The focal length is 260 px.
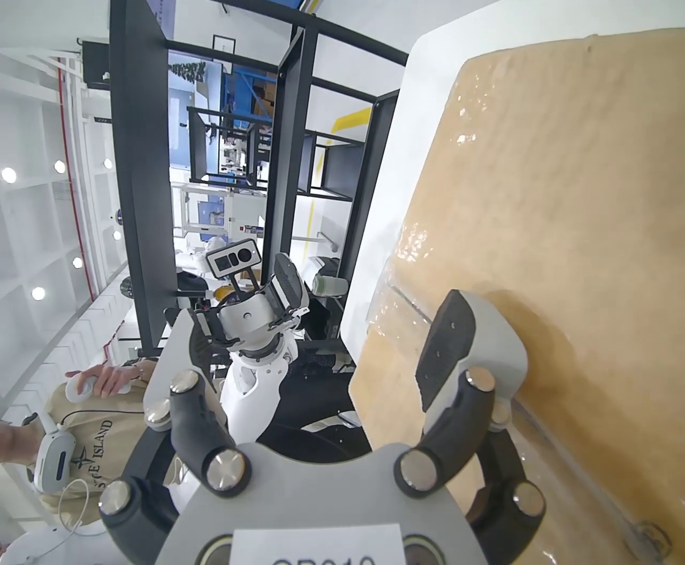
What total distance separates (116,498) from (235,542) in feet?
0.109

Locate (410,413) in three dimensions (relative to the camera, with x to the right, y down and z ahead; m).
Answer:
(0.045, 0.077, 0.156)

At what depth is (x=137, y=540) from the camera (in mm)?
55

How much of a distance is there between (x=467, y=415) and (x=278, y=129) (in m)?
0.885

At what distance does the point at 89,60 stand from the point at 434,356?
476.8 cm

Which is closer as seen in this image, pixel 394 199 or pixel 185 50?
pixel 394 199

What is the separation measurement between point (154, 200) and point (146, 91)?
24.1 centimetres

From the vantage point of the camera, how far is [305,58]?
1.617ft

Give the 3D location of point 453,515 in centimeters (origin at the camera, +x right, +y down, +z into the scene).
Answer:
(2.5, 4.8, 5.3)

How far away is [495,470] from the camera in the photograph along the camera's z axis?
72 millimetres

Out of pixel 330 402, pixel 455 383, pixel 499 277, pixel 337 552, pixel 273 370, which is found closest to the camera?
pixel 337 552

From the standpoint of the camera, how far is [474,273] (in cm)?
12.6

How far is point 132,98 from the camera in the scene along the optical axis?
464mm

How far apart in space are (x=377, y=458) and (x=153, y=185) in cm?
76.8

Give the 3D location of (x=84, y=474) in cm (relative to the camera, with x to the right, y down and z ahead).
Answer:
(-59.3, 44.3, 57.3)

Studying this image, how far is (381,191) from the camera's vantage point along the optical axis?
0.516 meters

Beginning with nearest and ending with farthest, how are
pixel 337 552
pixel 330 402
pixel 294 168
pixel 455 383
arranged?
pixel 337 552, pixel 455 383, pixel 294 168, pixel 330 402

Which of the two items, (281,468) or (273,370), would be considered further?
(273,370)

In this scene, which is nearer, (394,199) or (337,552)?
(337,552)

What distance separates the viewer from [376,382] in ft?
0.669

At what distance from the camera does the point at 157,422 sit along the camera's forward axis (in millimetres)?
72

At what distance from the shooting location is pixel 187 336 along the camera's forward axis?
9.7cm
